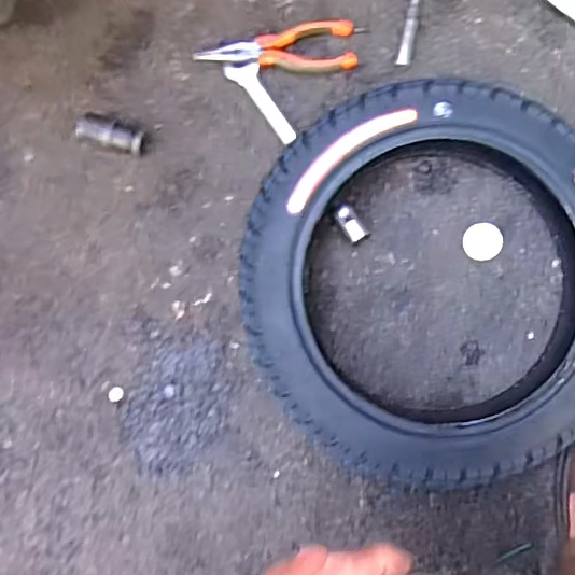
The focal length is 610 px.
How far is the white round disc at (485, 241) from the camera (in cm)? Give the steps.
Opposite edges: (461, 241), (504, 241)
Physical span parallel to the image plane ≈ 4.2 cm
Span in pixels = 504 − 461 = 43 px
Depth = focal length × physical span / span in pixels = 610 × 4.2 / 43 = 59.6 cm
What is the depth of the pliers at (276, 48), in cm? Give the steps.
Opposite edges: (194, 54), (358, 64)
Physical span parallel to the image plane ≈ 16.4 cm
Span in pixels = √((358 − 194)² + (64 − 54)²) = 164 px
Depth = focal length × physical span / span in pixels = 610 × 16.4 / 164 = 61.0 cm
